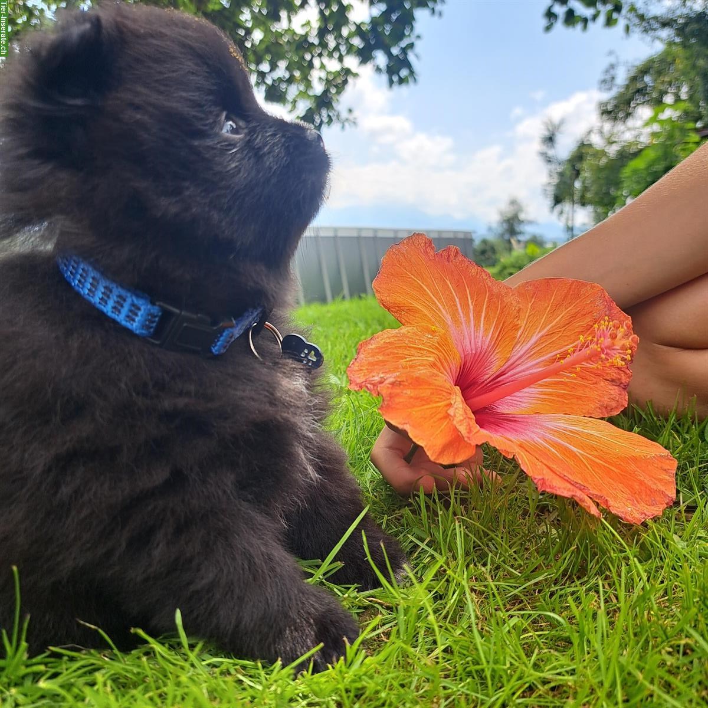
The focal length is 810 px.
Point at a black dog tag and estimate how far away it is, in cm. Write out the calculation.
Position in the image: (301, 351)
Edges: (282, 339), (321, 363)
Apparent size = sqrt((321 - 282)^2 + (363 - 339)^2) = 46 px
Actual size ≈ 2.3 cm
Distance = focal length * actual size / apparent size = 810 * 2.3 / 46 = 40.5 cm
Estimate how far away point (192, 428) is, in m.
0.335
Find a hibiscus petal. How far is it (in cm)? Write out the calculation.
Position in the image: (587, 461)
Edges: (477, 420), (675, 492)
Apparent size = sqrt((675 - 477)^2 + (492 - 420)^2) = 211 px
Actual size ≈ 8.8 cm
Distance = focal length * actual size / apparent size = 810 * 8.8 / 211 = 33.8 cm
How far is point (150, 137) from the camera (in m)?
0.348
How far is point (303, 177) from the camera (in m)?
0.391
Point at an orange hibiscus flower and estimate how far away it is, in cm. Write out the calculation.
Position in the image: (512, 378)
Edges: (376, 287), (673, 482)
Apparent size = sqrt((673 - 376)^2 + (482 - 287)^2) = 355 px
Actual size ≈ 15.7 cm
Distance = focal length * actual size / apparent size = 810 * 15.7 / 355 = 35.8 cm
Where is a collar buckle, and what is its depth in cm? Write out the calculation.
Position in the image: (186, 330)
Edges: (155, 327), (232, 328)
Apparent size = sqrt((232 - 155)^2 + (328 - 327)^2) = 77 px
Actual size ≈ 3.3 cm
Distance = focal length * actual size / apparent size = 810 * 3.3 / 77 = 34.7 cm
